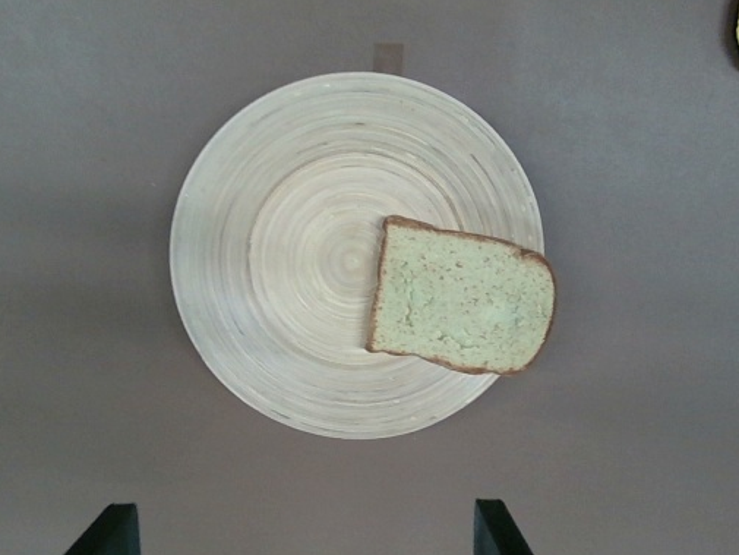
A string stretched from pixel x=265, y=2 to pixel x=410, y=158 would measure 17.1 cm.
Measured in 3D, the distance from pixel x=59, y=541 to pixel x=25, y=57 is 46.4 cm.
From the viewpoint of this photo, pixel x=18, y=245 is 49.4 cm away.
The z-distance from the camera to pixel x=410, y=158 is 46.2 cm.
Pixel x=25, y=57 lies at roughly 46.1 cm from the camera.
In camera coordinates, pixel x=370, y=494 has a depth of 54.7 cm.
